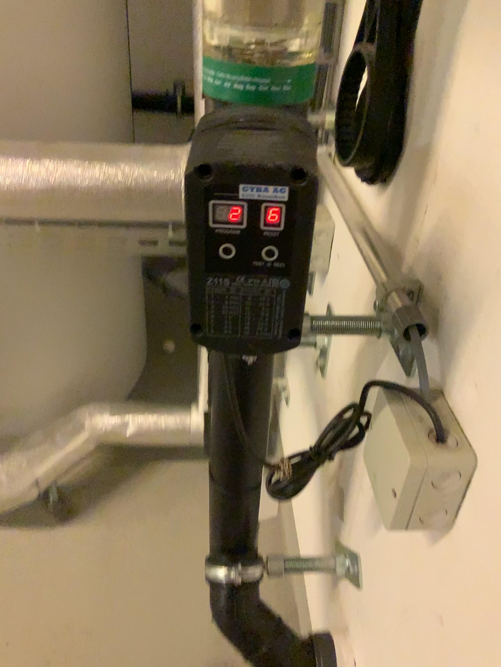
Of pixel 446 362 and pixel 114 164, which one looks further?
pixel 114 164

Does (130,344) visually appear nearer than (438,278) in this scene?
No

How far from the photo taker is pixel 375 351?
59 cm

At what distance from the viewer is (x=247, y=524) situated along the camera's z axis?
2.08 ft

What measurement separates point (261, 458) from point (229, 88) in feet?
1.14

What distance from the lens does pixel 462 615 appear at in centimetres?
40

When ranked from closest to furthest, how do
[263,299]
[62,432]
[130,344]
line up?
1. [263,299]
2. [62,432]
3. [130,344]

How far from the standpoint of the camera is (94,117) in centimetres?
117

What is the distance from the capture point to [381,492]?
42 centimetres

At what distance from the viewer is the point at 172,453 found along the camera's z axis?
4.74ft

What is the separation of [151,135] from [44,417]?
0.93 m

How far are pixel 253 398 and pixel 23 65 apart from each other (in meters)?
0.79

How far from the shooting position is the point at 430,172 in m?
0.46

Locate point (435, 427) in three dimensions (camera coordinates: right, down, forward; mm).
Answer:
(133, 72, 397)

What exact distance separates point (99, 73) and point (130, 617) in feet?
3.58

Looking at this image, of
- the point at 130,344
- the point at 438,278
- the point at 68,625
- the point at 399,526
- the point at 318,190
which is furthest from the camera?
the point at 130,344

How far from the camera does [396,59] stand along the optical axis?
20.2 inches

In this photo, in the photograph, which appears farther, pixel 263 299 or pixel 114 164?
pixel 114 164

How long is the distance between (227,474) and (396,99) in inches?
16.9

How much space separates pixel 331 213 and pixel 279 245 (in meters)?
0.53

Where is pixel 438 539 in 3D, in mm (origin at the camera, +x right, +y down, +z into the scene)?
(144, 163, 425)

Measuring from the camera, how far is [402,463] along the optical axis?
389 millimetres

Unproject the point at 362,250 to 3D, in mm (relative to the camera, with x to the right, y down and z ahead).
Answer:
(128, -86, 628)
